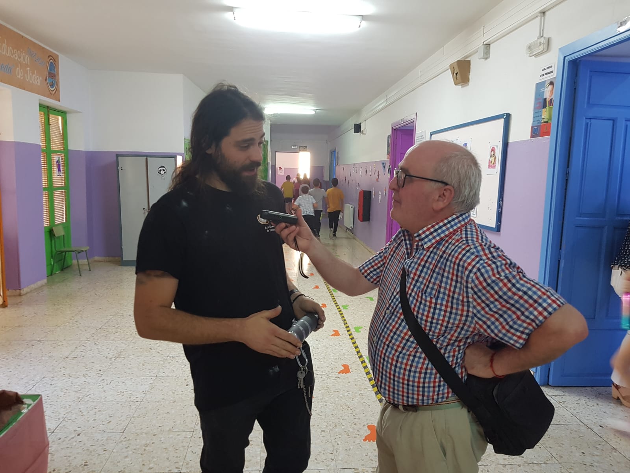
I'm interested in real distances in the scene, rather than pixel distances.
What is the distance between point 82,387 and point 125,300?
207cm

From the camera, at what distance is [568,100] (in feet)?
9.05

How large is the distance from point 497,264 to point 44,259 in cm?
600

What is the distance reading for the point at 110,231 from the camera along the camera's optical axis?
7.02 metres

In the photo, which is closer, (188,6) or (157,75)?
(188,6)

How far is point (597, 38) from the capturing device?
245 cm

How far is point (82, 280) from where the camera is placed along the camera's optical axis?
5.72 metres

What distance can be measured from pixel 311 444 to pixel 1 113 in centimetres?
495

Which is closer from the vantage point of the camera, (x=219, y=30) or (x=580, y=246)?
(x=580, y=246)

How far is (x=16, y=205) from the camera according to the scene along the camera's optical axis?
193 inches

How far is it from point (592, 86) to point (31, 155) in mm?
5917

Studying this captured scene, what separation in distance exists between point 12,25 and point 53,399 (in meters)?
4.19

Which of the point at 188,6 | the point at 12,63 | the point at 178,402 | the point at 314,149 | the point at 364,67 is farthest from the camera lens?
the point at 314,149

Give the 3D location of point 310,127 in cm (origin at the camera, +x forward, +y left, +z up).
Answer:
(1522, 17, 404)

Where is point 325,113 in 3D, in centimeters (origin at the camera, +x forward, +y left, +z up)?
(1094, -27, 327)

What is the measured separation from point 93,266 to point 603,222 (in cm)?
679

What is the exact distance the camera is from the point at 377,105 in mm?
8055

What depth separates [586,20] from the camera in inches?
102

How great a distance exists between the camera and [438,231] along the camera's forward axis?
1.19 meters

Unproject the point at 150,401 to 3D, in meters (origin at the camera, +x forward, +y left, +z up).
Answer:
(2.73, 1.09, -1.09)

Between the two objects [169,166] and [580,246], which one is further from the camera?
[169,166]

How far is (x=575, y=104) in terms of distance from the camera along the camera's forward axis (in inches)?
108

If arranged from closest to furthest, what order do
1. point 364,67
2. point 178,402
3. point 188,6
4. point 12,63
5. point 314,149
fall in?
point 178,402 → point 188,6 → point 12,63 → point 364,67 → point 314,149
